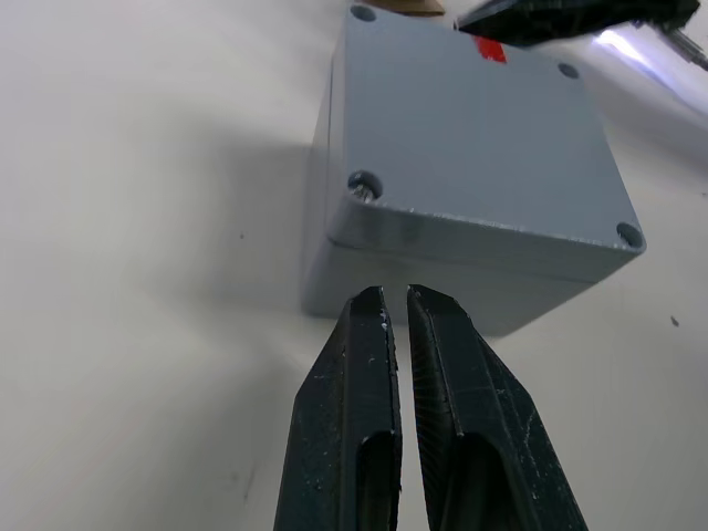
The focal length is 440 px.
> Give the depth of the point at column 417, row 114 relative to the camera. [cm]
10.6 centimetres
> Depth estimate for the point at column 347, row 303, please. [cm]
8.6 centimetres
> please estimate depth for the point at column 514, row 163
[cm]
10.4 centimetres
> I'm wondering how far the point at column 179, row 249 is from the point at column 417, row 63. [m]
0.085 metres
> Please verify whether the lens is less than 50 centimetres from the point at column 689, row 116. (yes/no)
Yes
